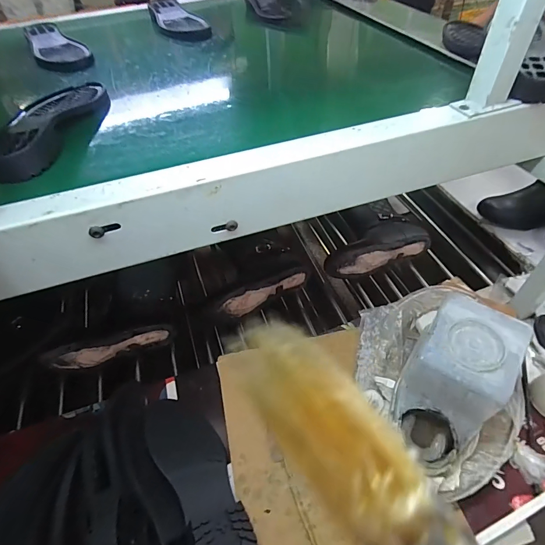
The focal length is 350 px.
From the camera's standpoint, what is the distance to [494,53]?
36.2cm

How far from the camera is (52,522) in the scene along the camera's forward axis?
36.4 cm

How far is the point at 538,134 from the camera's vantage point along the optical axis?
468 millimetres

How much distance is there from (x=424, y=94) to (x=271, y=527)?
61.4cm

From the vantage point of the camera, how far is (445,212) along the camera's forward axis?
2.954 feet

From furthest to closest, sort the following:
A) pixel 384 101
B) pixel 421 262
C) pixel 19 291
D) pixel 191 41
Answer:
1. pixel 421 262
2. pixel 191 41
3. pixel 384 101
4. pixel 19 291

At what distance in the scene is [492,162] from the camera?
48.0 cm

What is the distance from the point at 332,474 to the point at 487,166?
456 millimetres

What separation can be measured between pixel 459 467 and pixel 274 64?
2.117ft

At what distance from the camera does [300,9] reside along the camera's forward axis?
75.3 centimetres

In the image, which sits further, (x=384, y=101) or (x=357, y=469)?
(x=384, y=101)

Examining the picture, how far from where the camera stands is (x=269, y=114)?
0.49m

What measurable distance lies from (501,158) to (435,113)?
0.15 meters

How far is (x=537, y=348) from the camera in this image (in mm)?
564

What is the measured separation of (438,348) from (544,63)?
348 millimetres

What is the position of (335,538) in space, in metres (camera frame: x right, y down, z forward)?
(0.071, 0.303, 0.401)

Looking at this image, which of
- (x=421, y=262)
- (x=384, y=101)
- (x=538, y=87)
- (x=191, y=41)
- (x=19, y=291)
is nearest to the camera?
(x=19, y=291)

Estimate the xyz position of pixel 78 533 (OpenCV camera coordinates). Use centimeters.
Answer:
(-19.6, 26.4, 35.7)

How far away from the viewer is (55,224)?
12.69 inches

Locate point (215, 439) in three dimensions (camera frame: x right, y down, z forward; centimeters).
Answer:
(-7.9, 23.1, 48.7)

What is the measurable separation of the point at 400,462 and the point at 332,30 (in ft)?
2.38

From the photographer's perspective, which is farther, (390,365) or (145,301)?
(145,301)

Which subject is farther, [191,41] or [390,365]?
[191,41]
